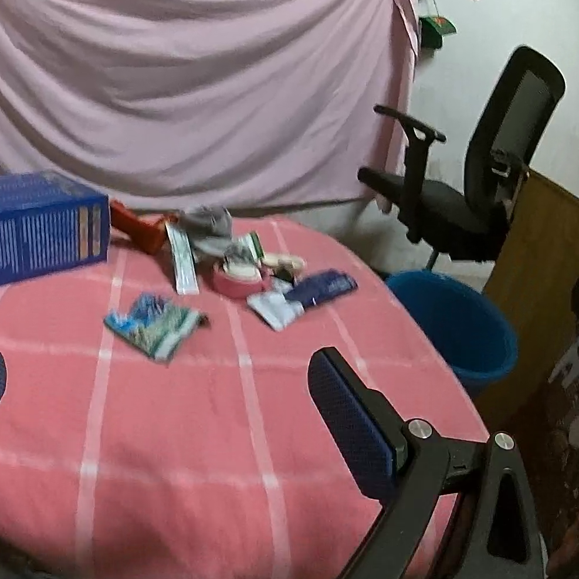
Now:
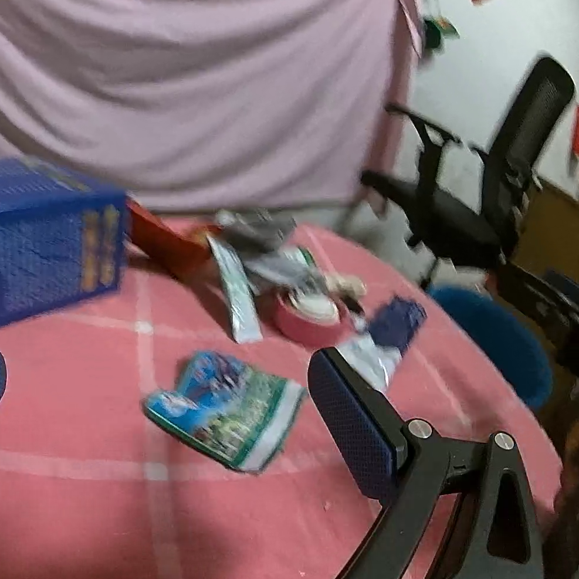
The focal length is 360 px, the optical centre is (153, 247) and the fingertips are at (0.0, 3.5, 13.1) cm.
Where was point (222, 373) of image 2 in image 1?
[155, 304]
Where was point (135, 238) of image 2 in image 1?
[119, 226]
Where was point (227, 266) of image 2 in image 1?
[176, 243]
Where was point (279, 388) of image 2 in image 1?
[186, 312]
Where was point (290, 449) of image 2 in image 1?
[192, 352]
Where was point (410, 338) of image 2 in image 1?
[326, 299]
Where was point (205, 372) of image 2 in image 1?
[146, 304]
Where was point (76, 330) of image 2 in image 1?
[72, 282]
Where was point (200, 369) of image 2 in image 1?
[143, 302]
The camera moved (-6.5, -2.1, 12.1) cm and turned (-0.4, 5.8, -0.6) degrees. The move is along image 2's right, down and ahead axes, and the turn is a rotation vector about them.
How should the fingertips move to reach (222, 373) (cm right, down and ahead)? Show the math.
In image 1: (155, 304)
Lens distortion: small
Corrected for the turn = (155, 304) rotated by (0.4, -5.8, 0.6) degrees = (118, 302)
Shift in x = 118 − 222 = -104 px
Pixels from centre = 118 − 153 = -35 px
Depth = (focal length × move right − pixels from centre × move ahead) ÷ shift = (360 × (-6.5) − (-35) × 12.1) ÷ (-104) = (-2340 − (-423.5)) ÷ (-104) = -1916.5 ÷ (-104) = 18.4 cm
Right of the camera ≈ 3.8 cm
Down from the camera ≈ 6.8 cm
Offset = (right, down, depth) − fingertips = (3.8, 6.8, 18.4) − (0.0, 3.5, 13.1) = (3.8, 3.3, 5.3) cm
If I closed now, would that point be between the fingertips? no
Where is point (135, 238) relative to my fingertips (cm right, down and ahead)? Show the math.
In image 1: (119, 226)
Lens distortion: small
Corrected for the turn = (119, 226) rotated by (0.4, -5.8, 0.6) degrees = (82, 223)
Shift in x = 82 − 135 = -53 px
Pixels from centre = 82 − 153 = -71 px
Depth = (focal length × move right − pixels from centre × move ahead) ÷ shift = (360 × (-6.5) − (-71) × 12.1) ÷ (-53) = (-2340 − (-859.1)) ÷ (-53) = -1480.9 ÷ (-53) = 27.9 cm
Right of the camera = (x − centre x) × depth ÷ focal length = (135 − 153) × 27.9 ÷ 360 = -1.4 cm
Down from the camera = (y − centre y) × depth ÷ focal length = (238 − 247) × 27.9 ÷ 360 = -0.7 cm
Offset = (right, down, depth) − fingertips = (-1.4, -0.7, 27.9) − (0.0, 3.5, 13.1) = (-1.4, -4.2, 14.8) cm
If I closed now, would that point be between the fingertips? no
